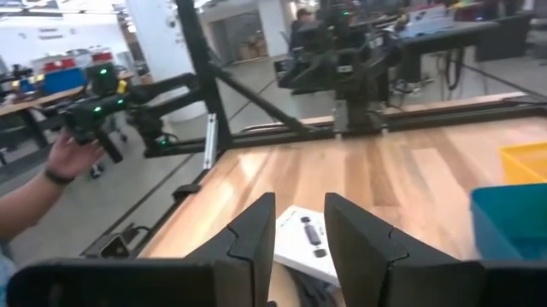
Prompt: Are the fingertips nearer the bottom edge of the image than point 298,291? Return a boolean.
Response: False.

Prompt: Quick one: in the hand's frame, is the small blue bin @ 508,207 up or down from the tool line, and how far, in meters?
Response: It's 0.108 meters down in the gripper's frame.

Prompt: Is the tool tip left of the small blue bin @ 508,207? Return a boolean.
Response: true

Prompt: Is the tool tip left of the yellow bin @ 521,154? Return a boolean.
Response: true

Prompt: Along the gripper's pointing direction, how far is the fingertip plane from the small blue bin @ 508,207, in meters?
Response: 0.175 meters.

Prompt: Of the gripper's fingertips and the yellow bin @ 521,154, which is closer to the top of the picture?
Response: The yellow bin @ 521,154 is nearer the top of the picture than the gripper's fingertips.

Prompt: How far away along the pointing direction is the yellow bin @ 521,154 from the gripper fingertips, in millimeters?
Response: Close to 273 millimeters.

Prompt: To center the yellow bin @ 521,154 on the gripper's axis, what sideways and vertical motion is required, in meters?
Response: It's 0.340 meters right and 0.080 meters down in the gripper's frame.

